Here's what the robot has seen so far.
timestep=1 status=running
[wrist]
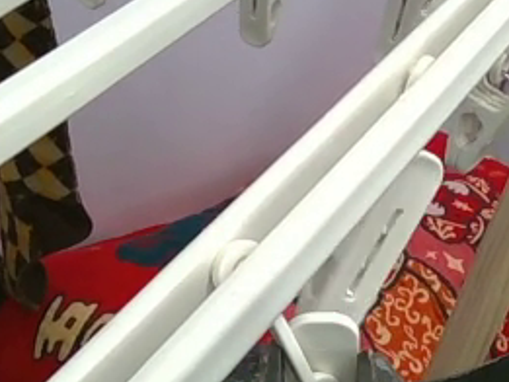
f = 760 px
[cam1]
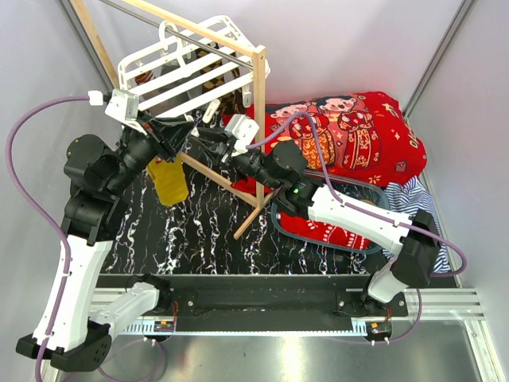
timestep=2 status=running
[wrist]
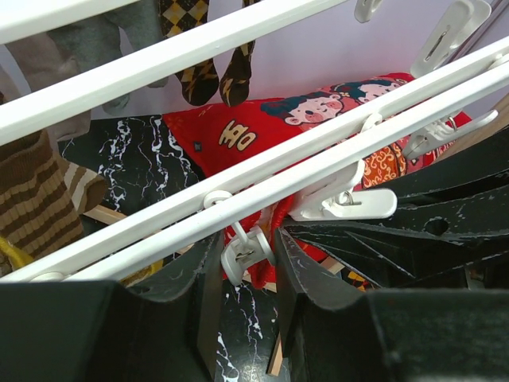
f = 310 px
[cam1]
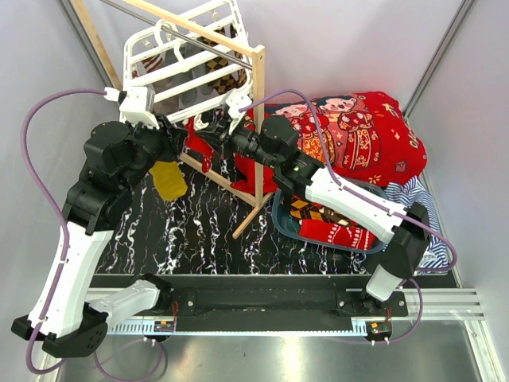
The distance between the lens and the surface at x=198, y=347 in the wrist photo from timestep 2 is 68 mm.
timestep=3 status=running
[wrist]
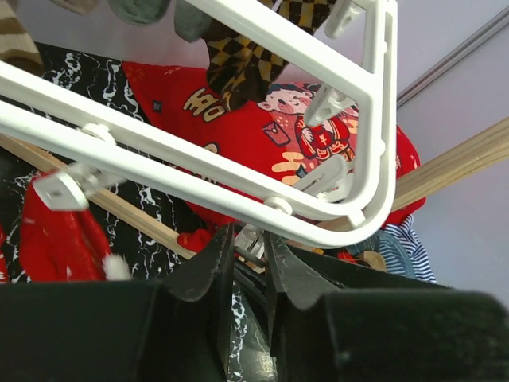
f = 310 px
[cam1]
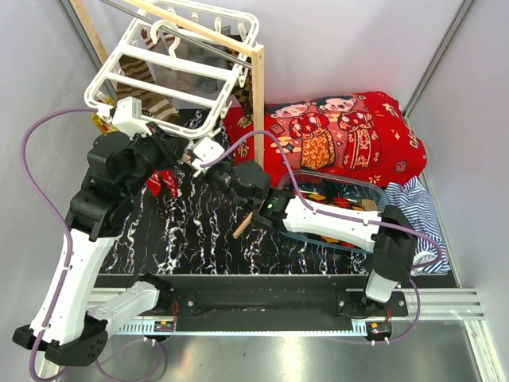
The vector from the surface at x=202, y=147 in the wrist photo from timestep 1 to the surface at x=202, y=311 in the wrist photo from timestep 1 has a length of 710 mm.
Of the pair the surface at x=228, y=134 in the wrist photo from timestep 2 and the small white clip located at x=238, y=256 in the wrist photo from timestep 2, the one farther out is the surface at x=228, y=134 in the wrist photo from timestep 2.
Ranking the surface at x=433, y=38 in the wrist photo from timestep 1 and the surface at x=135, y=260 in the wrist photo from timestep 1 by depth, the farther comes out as the surface at x=135, y=260 in the wrist photo from timestep 1.
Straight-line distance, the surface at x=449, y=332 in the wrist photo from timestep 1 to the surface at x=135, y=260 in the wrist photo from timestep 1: 388 mm.
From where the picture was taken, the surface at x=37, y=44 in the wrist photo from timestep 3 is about 574 mm away.
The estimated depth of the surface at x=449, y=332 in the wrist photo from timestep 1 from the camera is 312 mm.
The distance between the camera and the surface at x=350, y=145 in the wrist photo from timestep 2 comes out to 120 mm.
